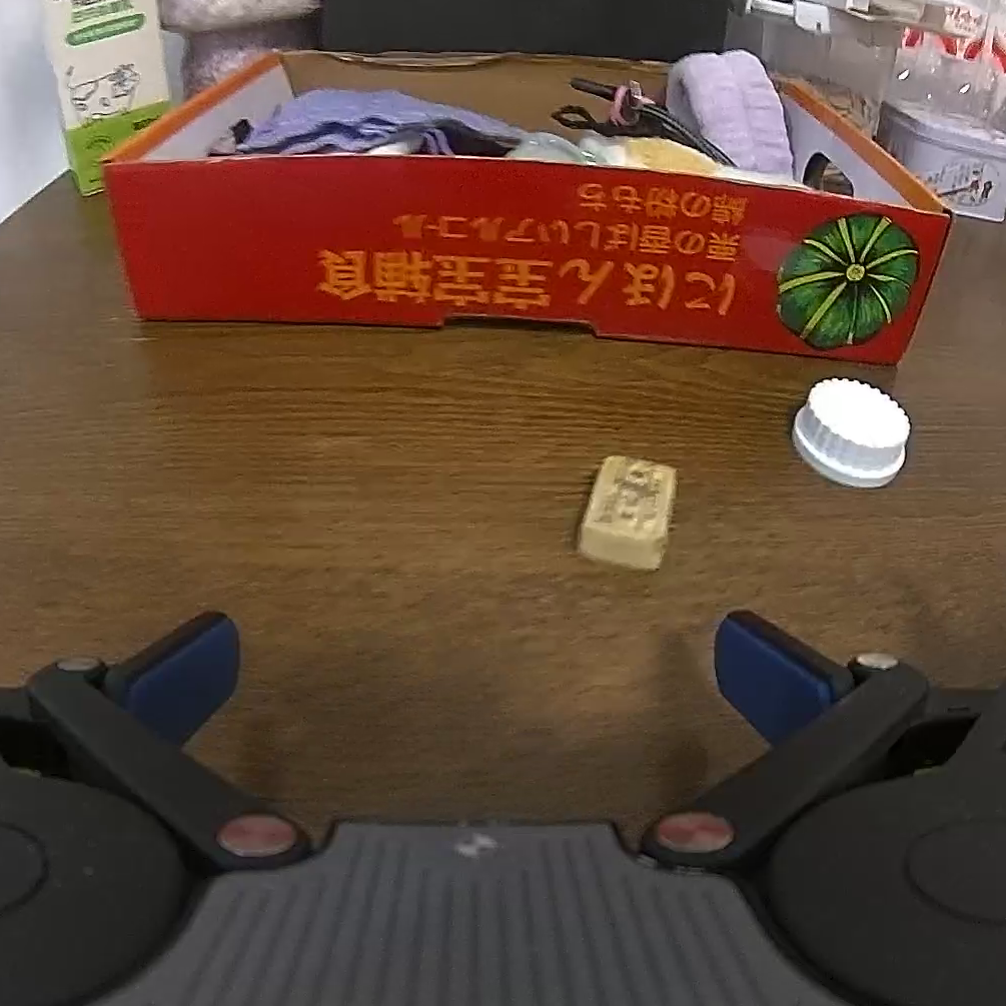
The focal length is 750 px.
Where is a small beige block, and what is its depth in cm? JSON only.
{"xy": [630, 512], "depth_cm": 19.4}
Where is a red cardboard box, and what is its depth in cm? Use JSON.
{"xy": [525, 259], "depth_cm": 25.9}
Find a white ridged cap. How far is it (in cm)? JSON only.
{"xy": [852, 431], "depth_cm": 21.7}
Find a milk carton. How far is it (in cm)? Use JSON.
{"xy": [99, 14], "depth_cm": 35.7}
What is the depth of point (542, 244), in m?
0.26
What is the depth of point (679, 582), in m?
0.19
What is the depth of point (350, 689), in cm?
16.3
